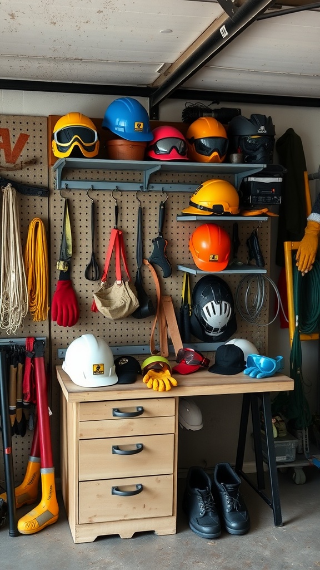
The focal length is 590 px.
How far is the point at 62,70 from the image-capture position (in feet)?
11.2

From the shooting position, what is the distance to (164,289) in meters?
3.84

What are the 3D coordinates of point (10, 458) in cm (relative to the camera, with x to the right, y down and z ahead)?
(-84, 97, 328)

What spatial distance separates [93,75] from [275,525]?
2.86 metres

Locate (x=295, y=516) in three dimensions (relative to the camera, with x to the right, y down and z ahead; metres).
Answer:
(0.82, 1.39, 3.54)

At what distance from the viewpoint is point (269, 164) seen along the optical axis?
368cm

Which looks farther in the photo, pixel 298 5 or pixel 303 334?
pixel 303 334

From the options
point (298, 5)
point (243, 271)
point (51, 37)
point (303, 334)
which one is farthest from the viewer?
point (303, 334)

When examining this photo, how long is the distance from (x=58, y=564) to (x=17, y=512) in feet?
2.09

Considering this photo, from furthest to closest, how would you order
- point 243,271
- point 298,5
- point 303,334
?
point 303,334 > point 243,271 > point 298,5

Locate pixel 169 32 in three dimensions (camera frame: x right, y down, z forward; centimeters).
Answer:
(5, -119, 277)

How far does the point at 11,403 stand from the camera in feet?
11.5

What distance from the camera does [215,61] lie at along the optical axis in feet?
10.6

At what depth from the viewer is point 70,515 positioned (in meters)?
3.32

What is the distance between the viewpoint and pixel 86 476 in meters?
3.12

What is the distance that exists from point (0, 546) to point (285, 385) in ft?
5.84

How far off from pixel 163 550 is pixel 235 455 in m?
1.23

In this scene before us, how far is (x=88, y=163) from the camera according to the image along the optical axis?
3.43 meters

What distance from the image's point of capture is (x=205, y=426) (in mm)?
4113

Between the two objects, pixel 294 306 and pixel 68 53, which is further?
pixel 294 306

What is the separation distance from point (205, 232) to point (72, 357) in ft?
3.59

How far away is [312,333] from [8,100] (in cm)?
256

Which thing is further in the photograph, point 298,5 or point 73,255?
point 73,255
